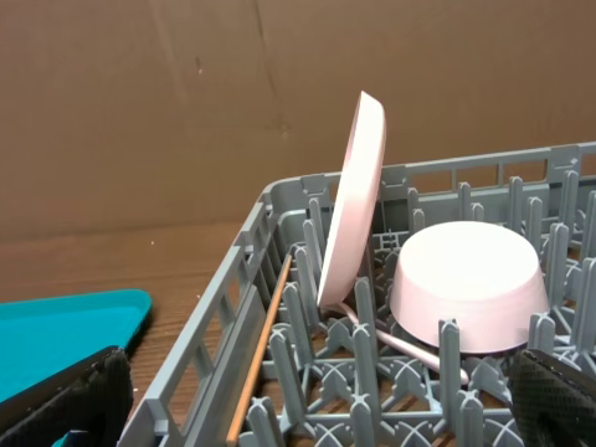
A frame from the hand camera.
Give the pixel coordinates of the plate. If it isn't there, say "skip". <353, 198>
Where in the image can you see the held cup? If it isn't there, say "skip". skip
please estimate depth for the surface at <595, 85>
Tell me briefly. Roughly 49.8 centimetres from the viewpoint.
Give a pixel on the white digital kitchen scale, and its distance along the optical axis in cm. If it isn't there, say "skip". skip
So how far away from us is the surface at <568, 342> in this picture? Tell me briefly. 30.0 centimetres, roughly.
